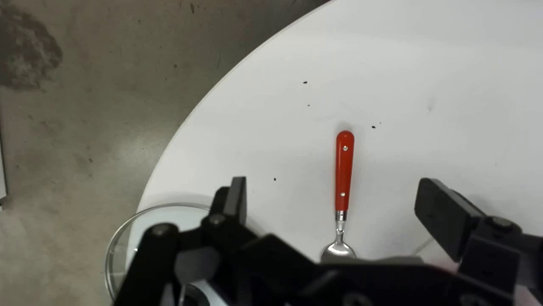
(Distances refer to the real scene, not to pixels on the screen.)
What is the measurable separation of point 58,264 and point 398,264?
67.95 inches

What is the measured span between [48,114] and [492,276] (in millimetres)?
1454

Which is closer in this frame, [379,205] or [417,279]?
[417,279]

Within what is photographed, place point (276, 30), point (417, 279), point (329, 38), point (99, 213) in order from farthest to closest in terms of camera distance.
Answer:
point (99, 213)
point (276, 30)
point (329, 38)
point (417, 279)

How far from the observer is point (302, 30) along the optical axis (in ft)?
0.97

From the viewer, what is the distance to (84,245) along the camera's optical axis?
137.3 centimetres

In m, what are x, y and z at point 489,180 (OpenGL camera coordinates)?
(0.218, -0.028, -0.312)

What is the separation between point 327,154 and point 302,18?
0.449 ft

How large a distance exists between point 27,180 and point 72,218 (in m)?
0.24

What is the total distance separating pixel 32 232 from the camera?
1.38 meters

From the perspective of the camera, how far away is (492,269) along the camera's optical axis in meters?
0.09

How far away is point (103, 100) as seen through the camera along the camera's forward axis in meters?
1.15

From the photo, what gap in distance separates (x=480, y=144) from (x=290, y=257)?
294 millimetres

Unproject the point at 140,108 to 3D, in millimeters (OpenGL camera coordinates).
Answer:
(-479, 164, -1144)

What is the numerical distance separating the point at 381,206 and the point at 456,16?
193mm

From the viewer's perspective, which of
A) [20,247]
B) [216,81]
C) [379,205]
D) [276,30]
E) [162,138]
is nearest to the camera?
[379,205]

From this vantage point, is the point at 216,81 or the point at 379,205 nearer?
the point at 379,205

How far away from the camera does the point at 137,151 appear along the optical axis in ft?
3.94

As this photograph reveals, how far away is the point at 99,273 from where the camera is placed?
1.41m

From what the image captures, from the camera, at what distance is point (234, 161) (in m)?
0.35

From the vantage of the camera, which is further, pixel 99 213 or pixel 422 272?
pixel 99 213

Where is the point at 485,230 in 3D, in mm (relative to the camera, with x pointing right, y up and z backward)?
(78, -28, -113)

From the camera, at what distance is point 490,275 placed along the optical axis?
8.5cm
